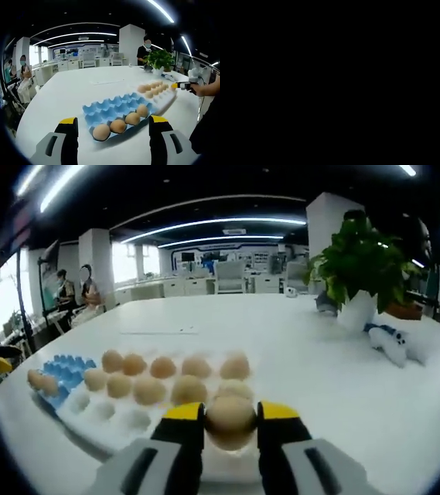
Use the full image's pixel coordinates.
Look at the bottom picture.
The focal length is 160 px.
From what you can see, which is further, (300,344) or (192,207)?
(192,207)

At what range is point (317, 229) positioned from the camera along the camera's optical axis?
231.5 cm

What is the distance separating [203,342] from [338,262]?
39.7 cm

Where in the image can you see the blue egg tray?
[68,368]

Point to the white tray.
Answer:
(97, 418)

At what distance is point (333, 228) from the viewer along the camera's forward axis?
6.177 feet

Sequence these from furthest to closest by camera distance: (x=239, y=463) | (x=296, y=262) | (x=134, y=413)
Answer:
(x=296, y=262)
(x=134, y=413)
(x=239, y=463)

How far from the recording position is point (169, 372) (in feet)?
0.700

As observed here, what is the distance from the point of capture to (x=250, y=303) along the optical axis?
71.2 centimetres

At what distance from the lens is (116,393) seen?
17.1 cm

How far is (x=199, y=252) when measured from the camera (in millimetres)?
5668

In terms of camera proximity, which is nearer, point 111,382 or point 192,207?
point 111,382

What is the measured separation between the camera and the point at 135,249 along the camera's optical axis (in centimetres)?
521.0

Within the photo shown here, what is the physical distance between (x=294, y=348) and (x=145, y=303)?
91.8 cm

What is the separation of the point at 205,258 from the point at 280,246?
282.7 centimetres

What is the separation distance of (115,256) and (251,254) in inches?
191.89

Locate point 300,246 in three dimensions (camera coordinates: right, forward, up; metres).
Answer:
(3.005, 5.030, 3.186)

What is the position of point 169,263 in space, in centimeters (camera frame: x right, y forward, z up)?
(-205.9, 595.5, 266.1)

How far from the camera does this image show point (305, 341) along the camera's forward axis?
1.122 feet
